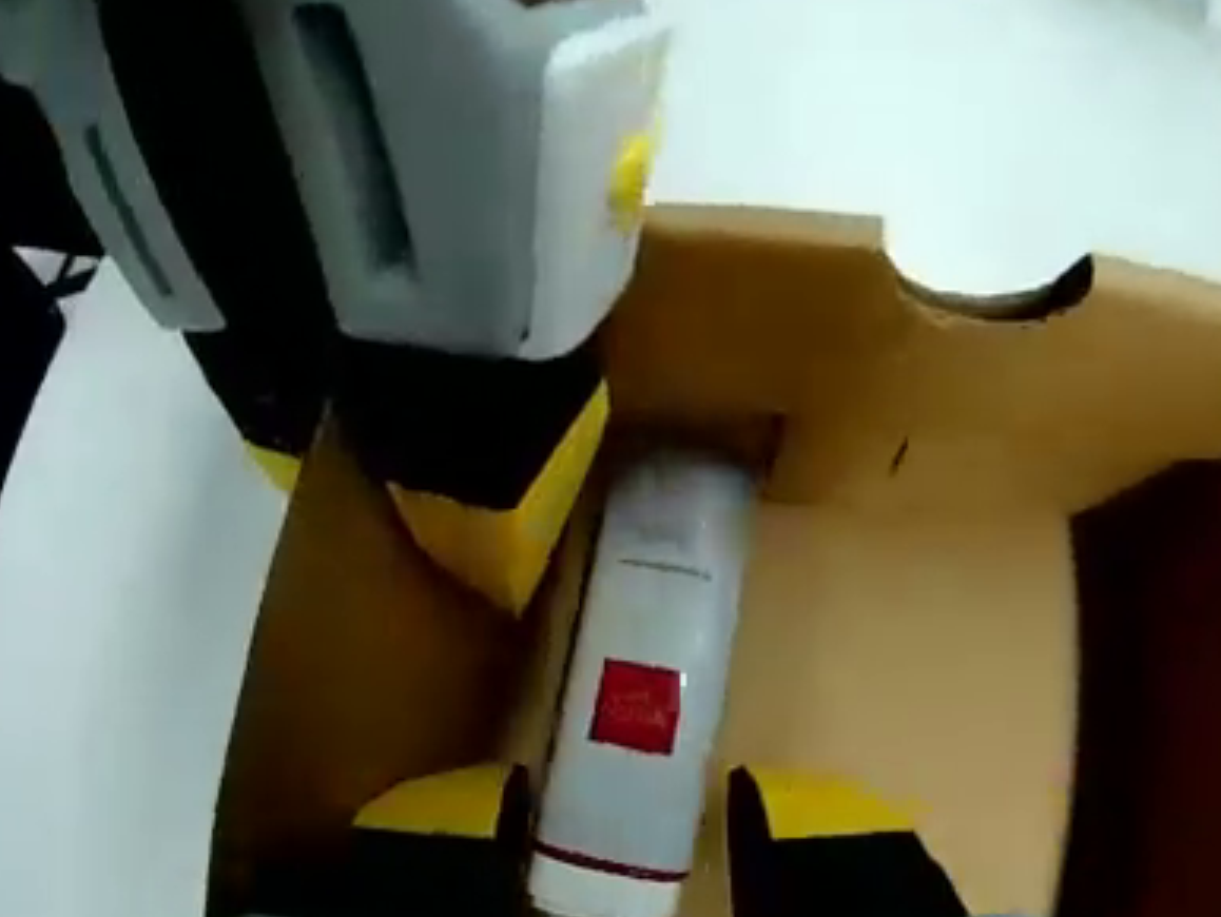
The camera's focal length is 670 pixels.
**Question:** How much distance separates the camera from the red label at (634,719) in cm? No need to be exact. Leave out the unit.
**Answer:** 11

**Question:** Estimate the real-world distance between the red label at (634,719) and the box at (1162,577). Report lengths in cm. No need to be exact. Leave out the unit.
**Answer:** 13

